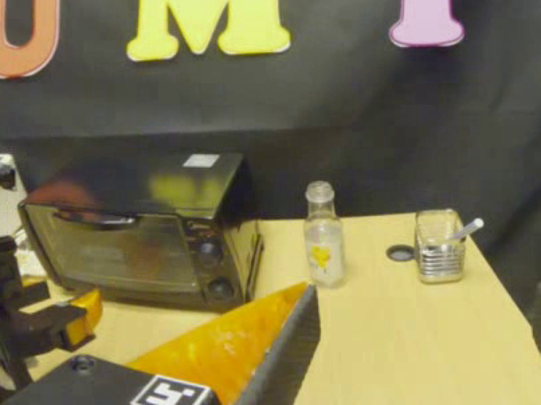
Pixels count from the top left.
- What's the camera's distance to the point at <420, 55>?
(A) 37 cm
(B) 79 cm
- B
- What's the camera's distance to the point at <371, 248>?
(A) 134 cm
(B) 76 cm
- B
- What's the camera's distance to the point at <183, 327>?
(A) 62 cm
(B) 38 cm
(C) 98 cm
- A
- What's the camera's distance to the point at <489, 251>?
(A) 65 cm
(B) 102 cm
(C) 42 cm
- B
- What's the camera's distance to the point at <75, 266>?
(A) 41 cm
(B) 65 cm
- B
